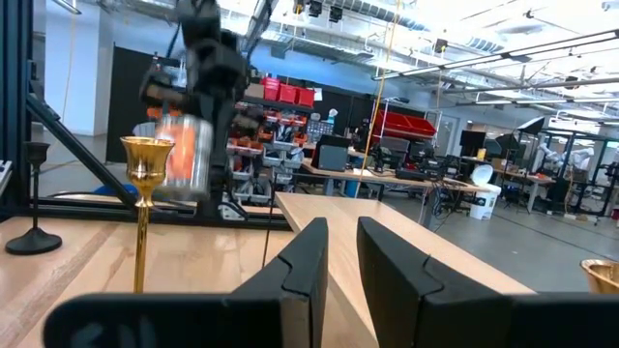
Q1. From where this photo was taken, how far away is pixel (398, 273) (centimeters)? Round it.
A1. 7 cm or so.

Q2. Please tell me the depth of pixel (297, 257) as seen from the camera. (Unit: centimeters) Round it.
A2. 7 cm or so.

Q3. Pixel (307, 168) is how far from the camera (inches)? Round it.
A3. 94 in from the camera.

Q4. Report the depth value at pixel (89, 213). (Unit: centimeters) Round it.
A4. Its depth is about 65 cm.

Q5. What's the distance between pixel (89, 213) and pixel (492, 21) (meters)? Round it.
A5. They're about 4.88 m apart.

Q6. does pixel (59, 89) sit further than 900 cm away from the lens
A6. no

